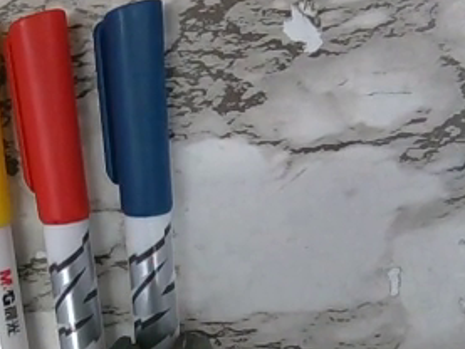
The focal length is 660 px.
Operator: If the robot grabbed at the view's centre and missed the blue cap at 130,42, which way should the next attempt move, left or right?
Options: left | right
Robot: left
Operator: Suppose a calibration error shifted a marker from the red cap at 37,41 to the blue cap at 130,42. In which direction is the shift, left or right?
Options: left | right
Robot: right
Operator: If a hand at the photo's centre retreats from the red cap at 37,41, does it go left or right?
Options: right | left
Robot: right
